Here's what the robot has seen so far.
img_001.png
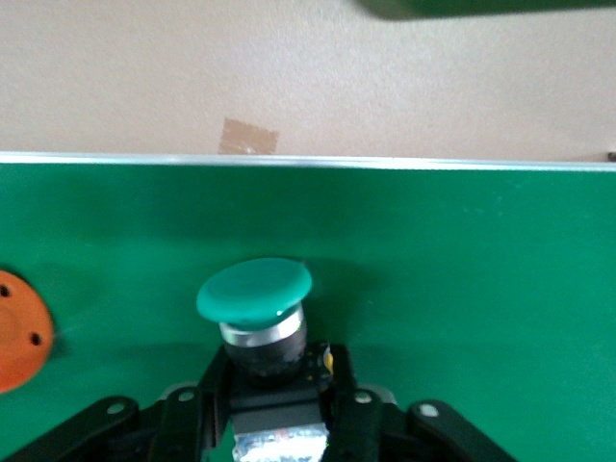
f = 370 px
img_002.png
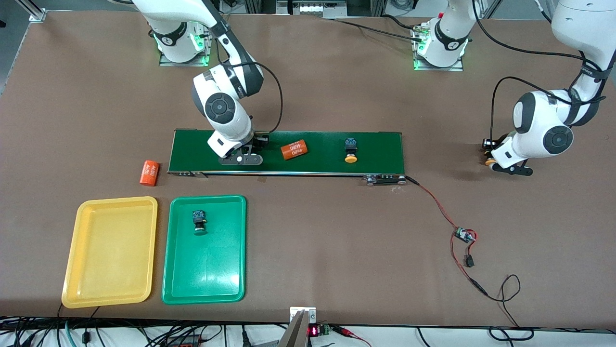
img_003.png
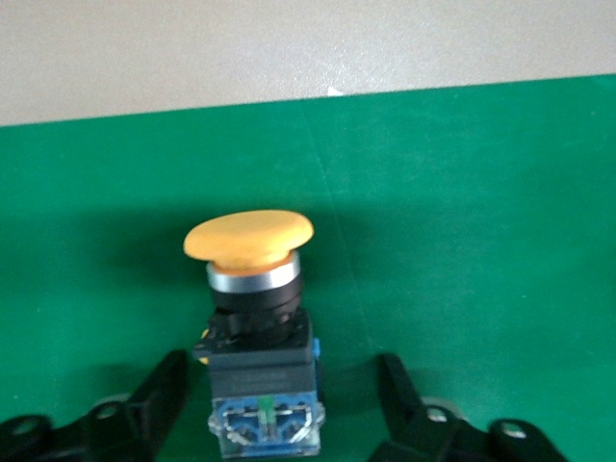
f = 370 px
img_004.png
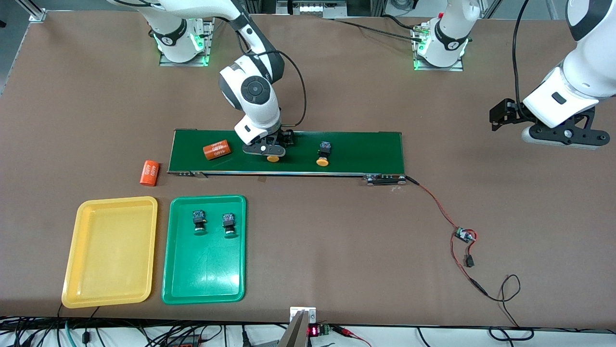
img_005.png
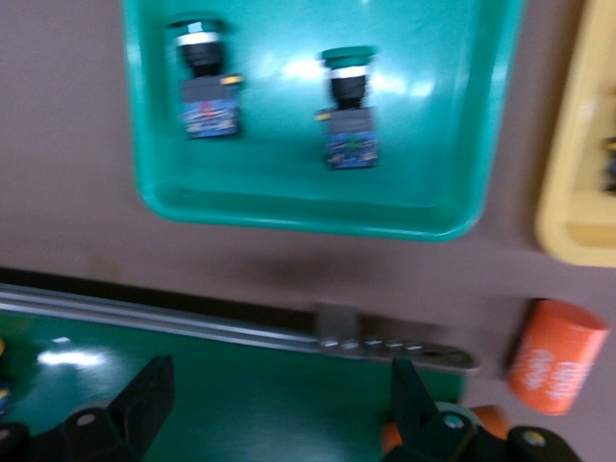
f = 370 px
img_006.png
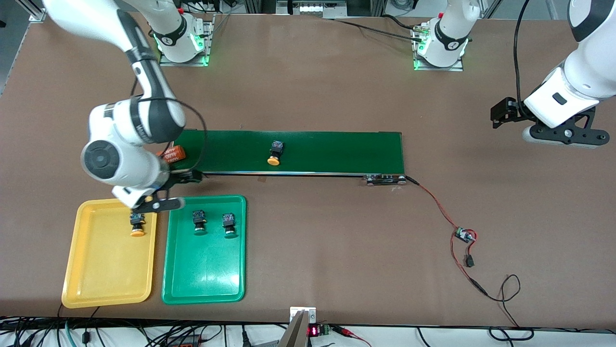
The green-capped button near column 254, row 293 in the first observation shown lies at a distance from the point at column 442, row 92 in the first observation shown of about 14.1 centimetres.
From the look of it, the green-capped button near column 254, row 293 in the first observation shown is 12.2 centimetres from the camera.
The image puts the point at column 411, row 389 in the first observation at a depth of 15.4 centimetres.
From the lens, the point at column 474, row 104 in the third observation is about 12.4 centimetres away.
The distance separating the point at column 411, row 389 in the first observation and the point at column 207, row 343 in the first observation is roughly 8.6 centimetres.
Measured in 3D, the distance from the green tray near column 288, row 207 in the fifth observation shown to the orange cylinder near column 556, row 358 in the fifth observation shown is 23.8 centimetres.
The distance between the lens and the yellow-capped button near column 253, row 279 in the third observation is 11.1 centimetres.
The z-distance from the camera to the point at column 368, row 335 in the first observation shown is 14.8 centimetres.
